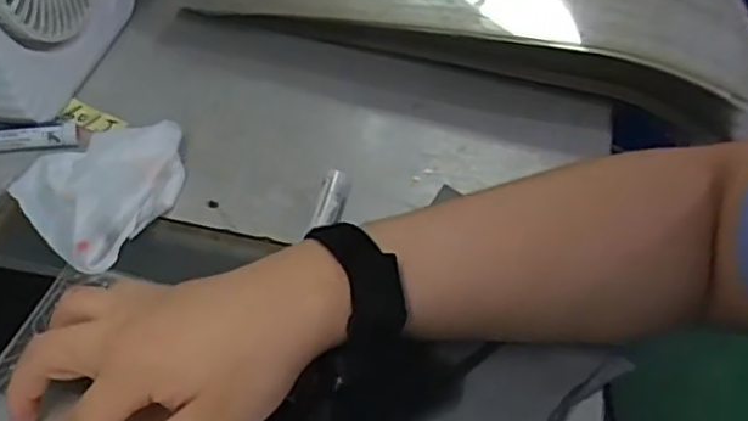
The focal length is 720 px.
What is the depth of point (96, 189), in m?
0.457
